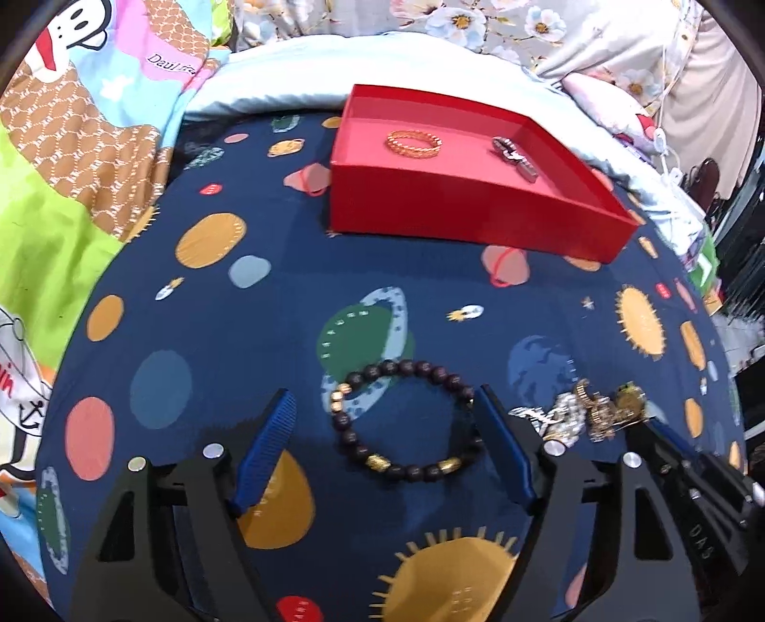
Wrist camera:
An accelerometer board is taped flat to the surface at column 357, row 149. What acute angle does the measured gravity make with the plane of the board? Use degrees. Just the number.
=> 88
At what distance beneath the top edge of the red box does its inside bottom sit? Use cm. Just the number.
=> 5.0
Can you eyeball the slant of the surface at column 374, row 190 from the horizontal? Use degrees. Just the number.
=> 87
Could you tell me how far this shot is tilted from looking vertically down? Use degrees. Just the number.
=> 35
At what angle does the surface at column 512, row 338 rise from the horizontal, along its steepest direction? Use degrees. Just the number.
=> 0
